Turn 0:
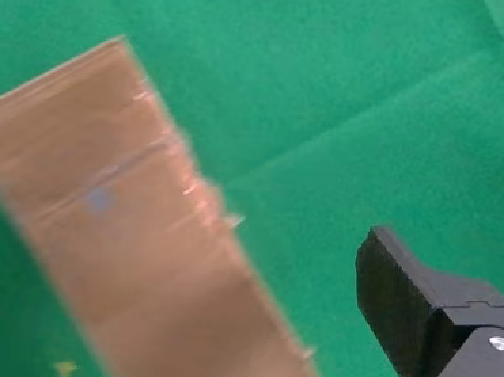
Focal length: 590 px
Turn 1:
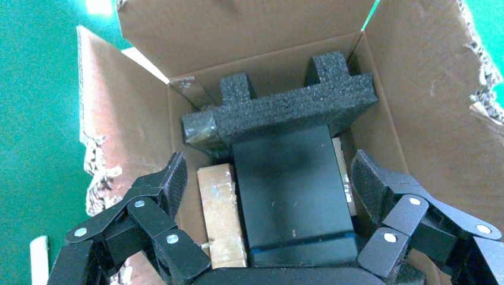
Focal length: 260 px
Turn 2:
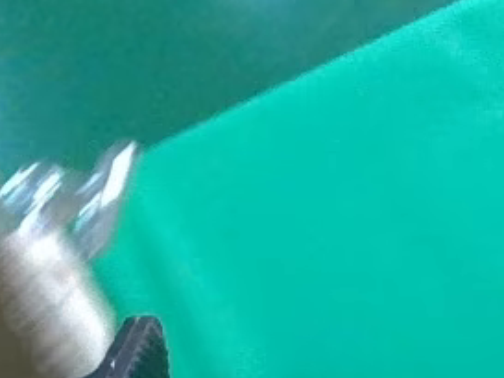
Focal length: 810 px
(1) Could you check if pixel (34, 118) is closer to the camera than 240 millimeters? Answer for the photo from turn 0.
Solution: Yes
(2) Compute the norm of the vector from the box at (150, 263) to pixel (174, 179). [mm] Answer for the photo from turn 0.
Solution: 25
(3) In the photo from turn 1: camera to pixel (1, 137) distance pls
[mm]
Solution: 426
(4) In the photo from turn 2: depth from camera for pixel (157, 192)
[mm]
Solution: 510
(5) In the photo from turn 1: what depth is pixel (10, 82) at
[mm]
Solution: 435
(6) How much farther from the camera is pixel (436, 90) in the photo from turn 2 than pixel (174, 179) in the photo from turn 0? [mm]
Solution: 360
